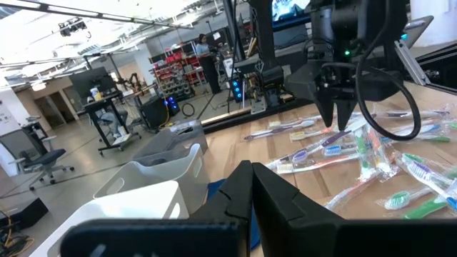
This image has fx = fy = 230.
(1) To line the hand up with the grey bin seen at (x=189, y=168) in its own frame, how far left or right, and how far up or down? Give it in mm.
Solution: left 84, down 150
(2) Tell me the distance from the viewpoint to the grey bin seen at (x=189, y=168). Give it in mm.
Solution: 413
